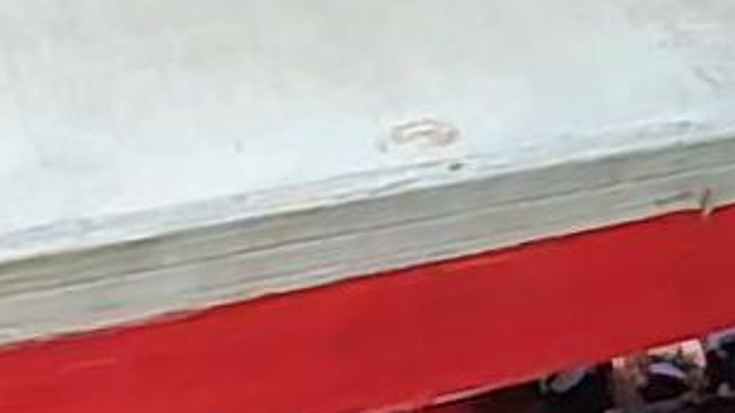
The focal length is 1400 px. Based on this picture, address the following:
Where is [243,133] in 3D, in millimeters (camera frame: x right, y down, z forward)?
(-30, -18, 347)

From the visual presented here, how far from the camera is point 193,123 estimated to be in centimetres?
34.9

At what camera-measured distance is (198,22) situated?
1.285ft

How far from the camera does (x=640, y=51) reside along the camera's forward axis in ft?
1.30

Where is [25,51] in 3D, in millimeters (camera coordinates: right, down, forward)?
(-89, -41, 372)

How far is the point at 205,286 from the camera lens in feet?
0.99

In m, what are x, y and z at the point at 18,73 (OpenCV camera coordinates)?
(-0.088, -0.034, 0.362)

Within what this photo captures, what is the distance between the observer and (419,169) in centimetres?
31.8

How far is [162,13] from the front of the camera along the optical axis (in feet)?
1.30

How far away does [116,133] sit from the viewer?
34.2cm

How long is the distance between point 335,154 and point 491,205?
4.2 centimetres

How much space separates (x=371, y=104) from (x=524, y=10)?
0.248 ft

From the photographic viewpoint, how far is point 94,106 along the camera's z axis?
35.1 cm

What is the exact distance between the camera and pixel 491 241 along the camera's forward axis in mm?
327
